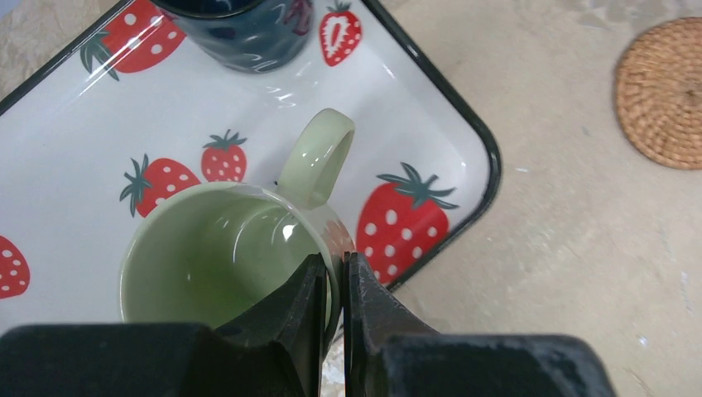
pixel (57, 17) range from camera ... 25.2 centimetres
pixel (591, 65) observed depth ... 25.2 centimetres
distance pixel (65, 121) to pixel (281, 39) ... 16.8 centimetres
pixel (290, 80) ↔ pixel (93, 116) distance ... 14.1 centimetres
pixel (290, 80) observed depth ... 24.8 centimetres
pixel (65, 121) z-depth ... 24.7 centimetres
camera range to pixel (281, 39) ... 21.1 centimetres
